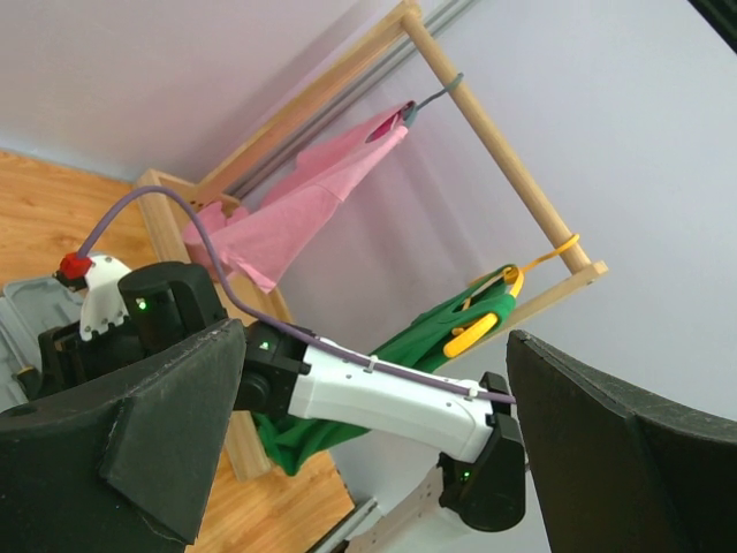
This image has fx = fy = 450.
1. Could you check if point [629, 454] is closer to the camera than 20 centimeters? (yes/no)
yes
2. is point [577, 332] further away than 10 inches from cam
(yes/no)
yes
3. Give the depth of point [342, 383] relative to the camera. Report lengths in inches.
approx. 15.2 inches
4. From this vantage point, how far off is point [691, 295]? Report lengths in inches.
approx. 28.2 inches
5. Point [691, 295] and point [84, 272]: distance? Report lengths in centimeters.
approx. 83.3 centimeters
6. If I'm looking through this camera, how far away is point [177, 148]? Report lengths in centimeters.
approx. 84.3 centimeters
